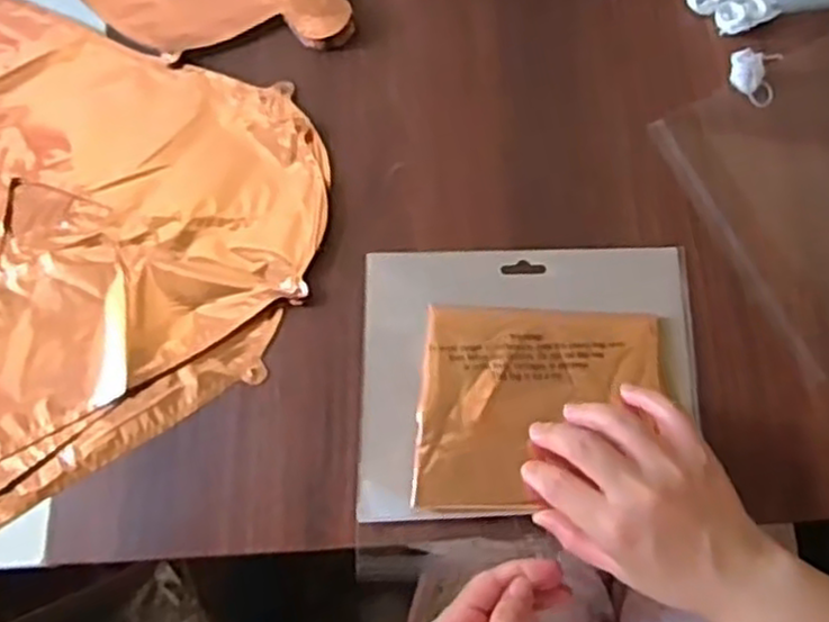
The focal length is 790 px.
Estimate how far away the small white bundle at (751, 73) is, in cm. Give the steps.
Edge pixels: (761, 51), (751, 103)
True size ~ 3.4 cm
Size in pixels = sqrt((761 - 751)**2 + (103 - 51)**2) = 53 px
Depth = focal length * true size / size in pixels = 790 * 3.4 / 53 = 50.7 cm
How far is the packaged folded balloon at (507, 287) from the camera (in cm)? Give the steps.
Edge pixels: (360, 386), (697, 386)
True size ~ 19.8 cm
Size in pixels = 697 - 360 = 337 px
Depth = focal length * true size / size in pixels = 790 * 19.8 / 337 = 46.4 cm
